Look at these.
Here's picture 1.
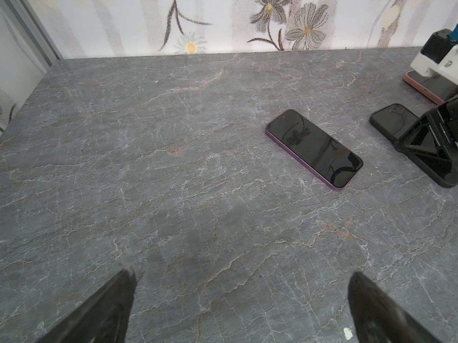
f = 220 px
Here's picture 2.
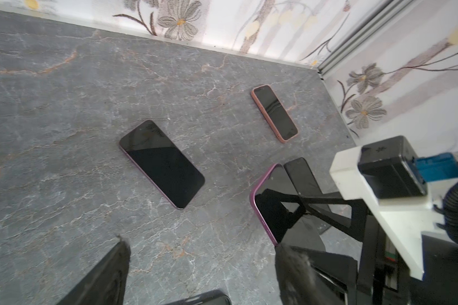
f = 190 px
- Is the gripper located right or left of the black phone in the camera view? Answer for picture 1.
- left
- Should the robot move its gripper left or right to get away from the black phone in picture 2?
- right
